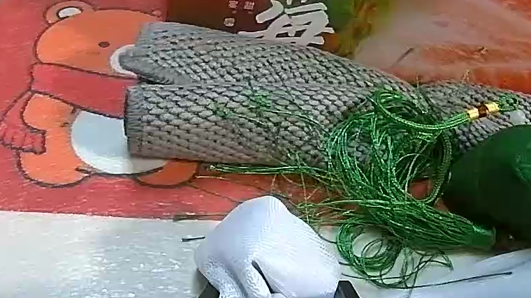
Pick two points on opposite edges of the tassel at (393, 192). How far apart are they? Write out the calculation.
Actual size: about 7.4 cm
Edges: (354, 108), (428, 265)
Size in the image = sqrt((428 - 354)^2 + (265 - 108)^2) = 174 px
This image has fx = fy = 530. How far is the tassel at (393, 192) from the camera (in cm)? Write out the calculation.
Distance = focal length * actual size / size in the image = 530 * 7.4 / 174 = 22.5 cm
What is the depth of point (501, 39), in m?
0.25
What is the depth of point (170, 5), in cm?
21.4
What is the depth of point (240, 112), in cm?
19.7
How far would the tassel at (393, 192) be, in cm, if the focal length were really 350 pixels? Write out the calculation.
Distance = focal length * actual size / size in the image = 350 * 7.4 / 174 = 14.9 cm
